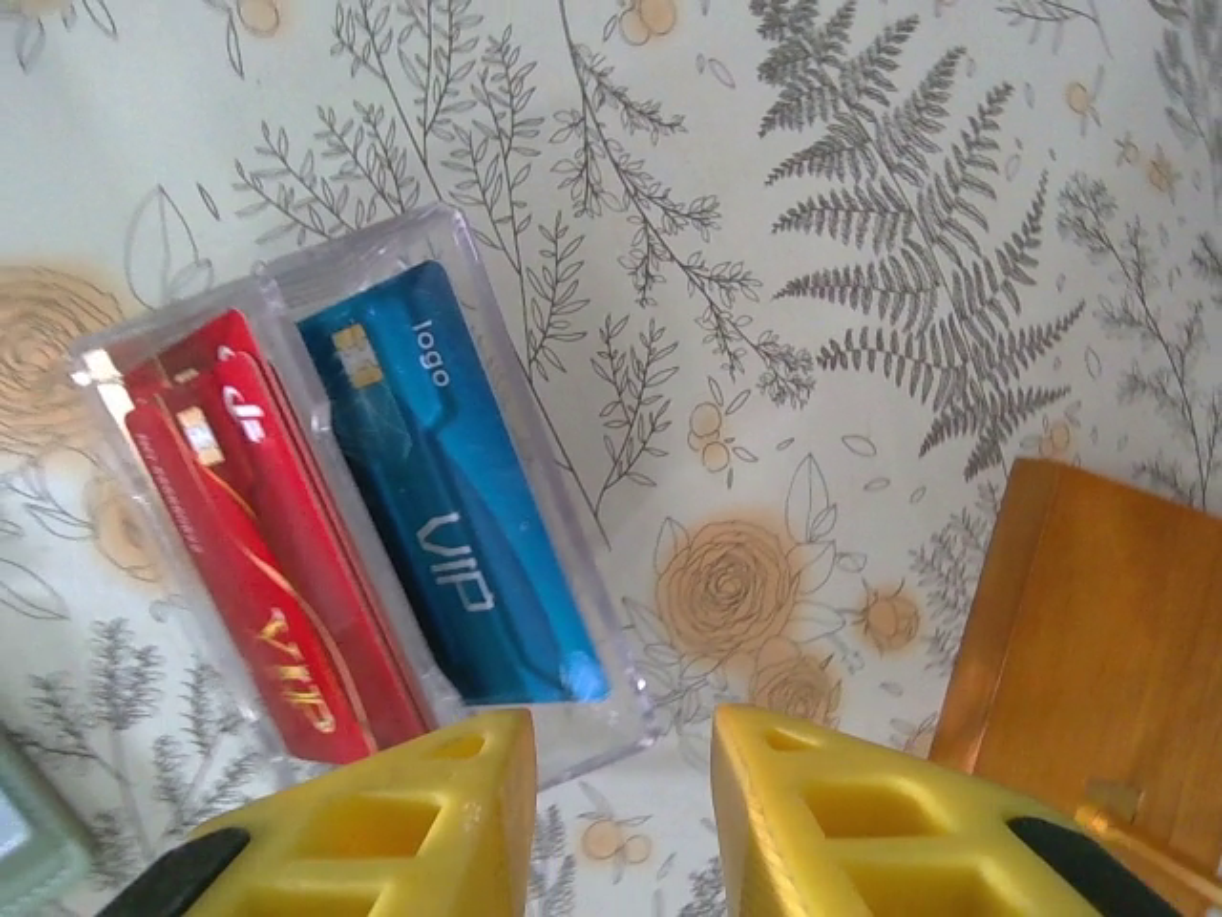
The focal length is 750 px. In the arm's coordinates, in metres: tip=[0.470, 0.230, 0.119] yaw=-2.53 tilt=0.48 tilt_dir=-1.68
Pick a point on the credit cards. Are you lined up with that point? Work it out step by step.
Credit cards: pixel (449, 497)
Where the gripper would land: (538, 630)
Offset right in the picture ≈ -0.014 m
Offset up in the picture ≈ 0.025 m
Picture right, in the arm's axes = (cos(yaw), sin(yaw)) = (cos(-2.53), sin(-2.53)) = (-0.819, -0.574)
Picture up, in the arm's axes = (-sin(yaw), cos(yaw)) = (0.574, -0.819)
Move = offset right * picture right + offset up * picture up = -0.014 * (-0.819, -0.574) + 0.025 * (0.574, -0.819) = (0.026, -0.012) m
New position = tip + move = (0.470, 0.230) + (0.026, -0.012) = (0.496, 0.218) m
Distance to move = sqrt(0.026^2 + (-0.012)^2) = 0.029 m
Lined up (within 0.02 m)? 0.029 >= 0.02, so no
